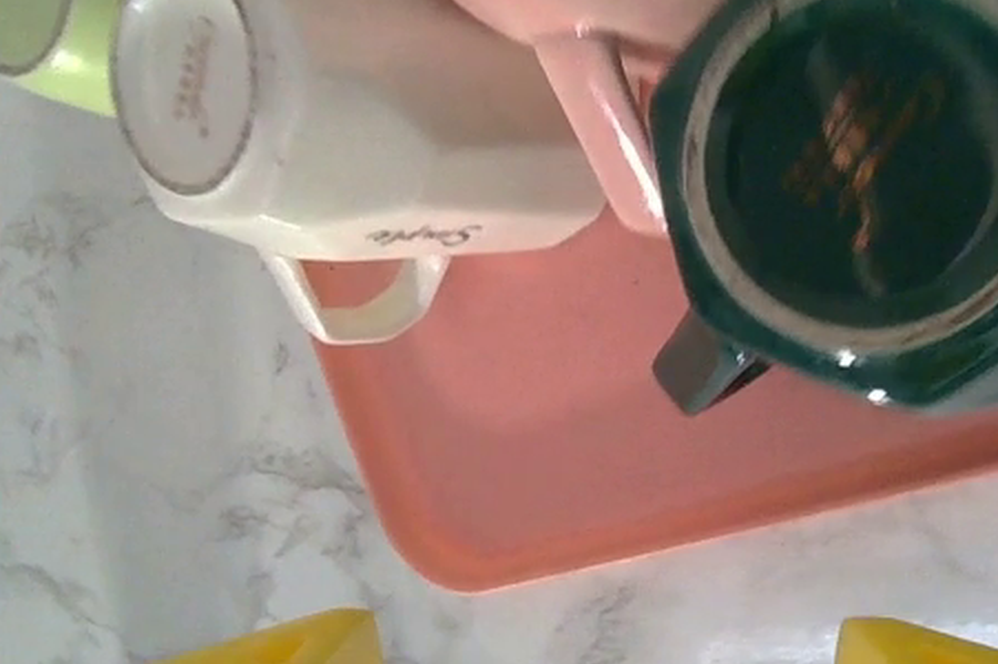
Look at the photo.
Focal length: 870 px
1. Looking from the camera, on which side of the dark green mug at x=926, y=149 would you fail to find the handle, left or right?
right
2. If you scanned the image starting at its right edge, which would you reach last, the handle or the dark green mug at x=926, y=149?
the handle
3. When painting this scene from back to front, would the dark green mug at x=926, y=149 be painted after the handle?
yes
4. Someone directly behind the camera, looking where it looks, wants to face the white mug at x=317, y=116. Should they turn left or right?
left
